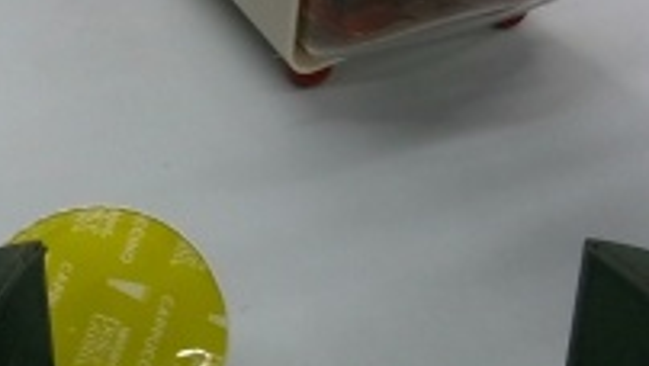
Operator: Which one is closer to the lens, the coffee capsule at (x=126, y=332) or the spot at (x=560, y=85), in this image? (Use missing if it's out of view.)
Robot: Between the coffee capsule at (x=126, y=332) and the spot at (x=560, y=85), the one closer to the camera is the coffee capsule at (x=126, y=332).
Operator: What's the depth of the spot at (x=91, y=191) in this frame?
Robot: The spot at (x=91, y=191) appears at a camera distance of 0.208 metres.
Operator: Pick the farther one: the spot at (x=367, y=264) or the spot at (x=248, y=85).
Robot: Looking at the spot at (x=367, y=264) and the spot at (x=248, y=85), the one further back is the spot at (x=248, y=85).
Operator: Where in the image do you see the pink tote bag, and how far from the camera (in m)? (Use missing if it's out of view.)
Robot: missing
